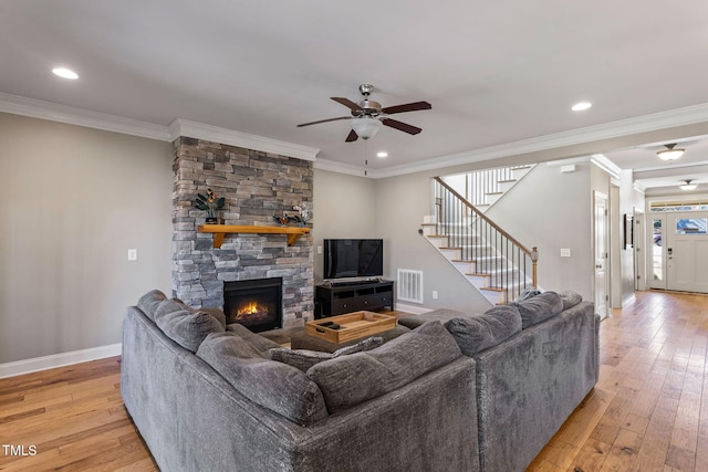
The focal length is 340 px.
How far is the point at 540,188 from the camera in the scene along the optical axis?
5.61 meters

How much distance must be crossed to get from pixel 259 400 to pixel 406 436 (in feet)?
1.82

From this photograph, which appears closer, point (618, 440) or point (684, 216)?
point (618, 440)

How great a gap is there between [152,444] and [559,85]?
403 cm

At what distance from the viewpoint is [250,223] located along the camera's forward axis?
14.7ft

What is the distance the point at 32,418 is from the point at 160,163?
2768mm

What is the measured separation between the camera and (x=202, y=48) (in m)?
2.43

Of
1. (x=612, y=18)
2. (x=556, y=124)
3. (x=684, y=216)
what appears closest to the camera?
(x=612, y=18)

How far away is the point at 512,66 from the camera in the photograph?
2682mm

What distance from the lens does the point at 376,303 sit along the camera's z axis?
5.82 meters

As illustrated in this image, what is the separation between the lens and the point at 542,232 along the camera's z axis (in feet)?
18.3

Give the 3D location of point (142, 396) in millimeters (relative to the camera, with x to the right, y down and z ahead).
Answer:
(-1356, 1027, 2205)

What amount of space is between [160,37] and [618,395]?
4.52m

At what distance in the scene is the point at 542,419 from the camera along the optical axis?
213 centimetres

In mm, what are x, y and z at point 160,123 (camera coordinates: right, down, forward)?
(-2245, -1313, 4008)

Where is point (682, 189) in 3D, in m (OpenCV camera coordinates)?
(7.70, -1.09, 8.09)

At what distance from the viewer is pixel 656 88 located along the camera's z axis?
9.96 feet

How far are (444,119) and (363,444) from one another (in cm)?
349

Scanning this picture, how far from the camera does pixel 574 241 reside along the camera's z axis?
17.0 ft

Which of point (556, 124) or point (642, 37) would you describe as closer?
point (642, 37)

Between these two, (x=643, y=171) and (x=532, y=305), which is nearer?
(x=532, y=305)

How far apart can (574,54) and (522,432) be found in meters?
2.58

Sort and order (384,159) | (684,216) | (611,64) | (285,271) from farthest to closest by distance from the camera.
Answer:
(684,216)
(384,159)
(285,271)
(611,64)
